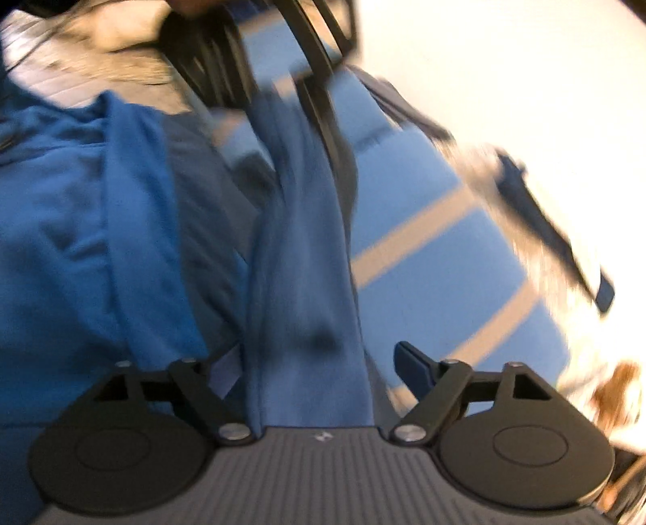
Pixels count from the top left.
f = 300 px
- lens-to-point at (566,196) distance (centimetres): 58.2
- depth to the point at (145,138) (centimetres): 34.5
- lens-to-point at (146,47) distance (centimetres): 52.0
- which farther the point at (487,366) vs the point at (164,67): point at (164,67)
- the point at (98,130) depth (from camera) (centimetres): 28.3
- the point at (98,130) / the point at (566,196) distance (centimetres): 98.8
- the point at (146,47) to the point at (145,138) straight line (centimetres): 49.1
